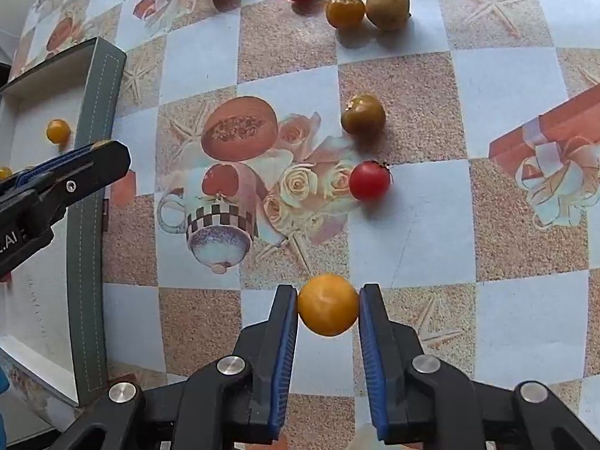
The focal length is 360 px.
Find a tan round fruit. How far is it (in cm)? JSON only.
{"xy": [388, 3], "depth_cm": 16.9}
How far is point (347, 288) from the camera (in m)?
0.12
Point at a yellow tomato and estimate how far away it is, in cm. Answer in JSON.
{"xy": [329, 304], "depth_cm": 11.1}
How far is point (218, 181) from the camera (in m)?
0.21
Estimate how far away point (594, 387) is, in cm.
14.0
